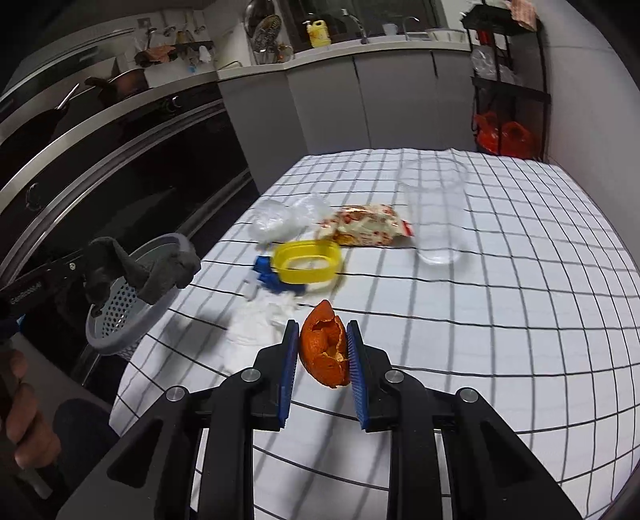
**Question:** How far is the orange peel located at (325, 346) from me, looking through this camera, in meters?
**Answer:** approx. 0.108m

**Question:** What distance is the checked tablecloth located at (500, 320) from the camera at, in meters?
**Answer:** approx. 0.175m

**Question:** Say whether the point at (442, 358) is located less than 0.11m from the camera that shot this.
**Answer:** no

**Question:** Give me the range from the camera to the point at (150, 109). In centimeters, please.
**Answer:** approx. 42.2cm

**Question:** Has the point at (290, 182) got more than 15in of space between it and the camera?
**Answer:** yes

